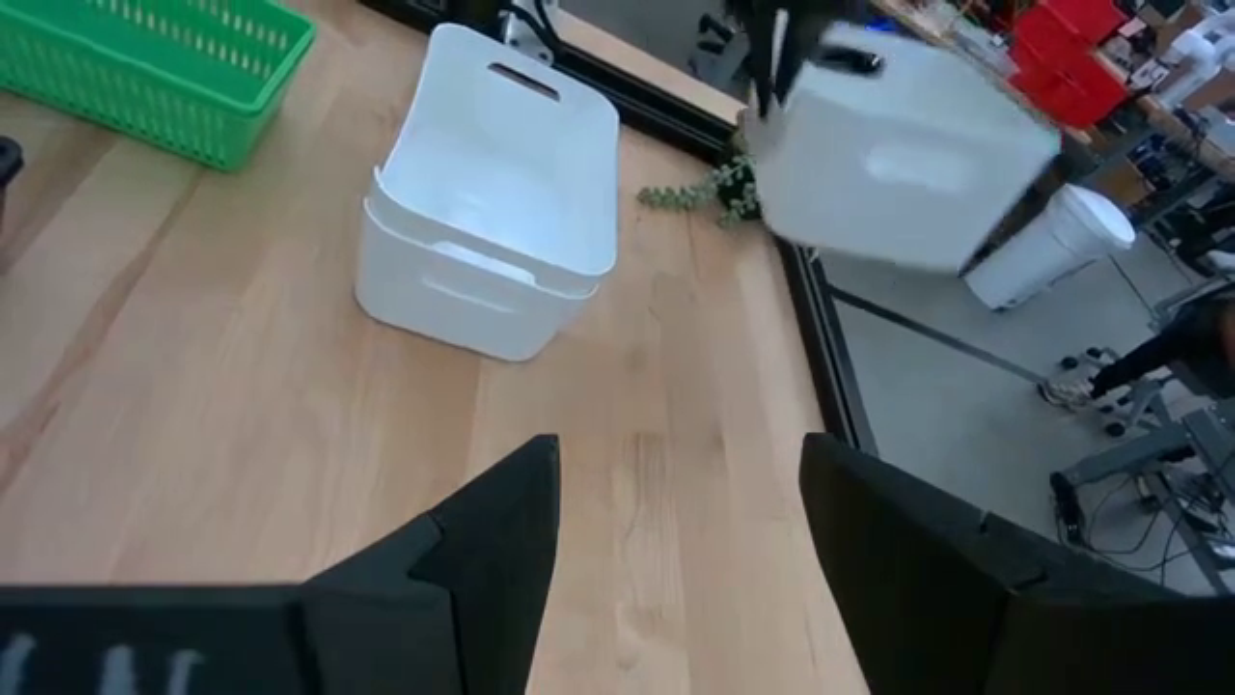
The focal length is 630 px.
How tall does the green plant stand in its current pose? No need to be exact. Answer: Its top is 51 mm up.
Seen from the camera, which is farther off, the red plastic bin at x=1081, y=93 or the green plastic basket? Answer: The red plastic bin is deeper.
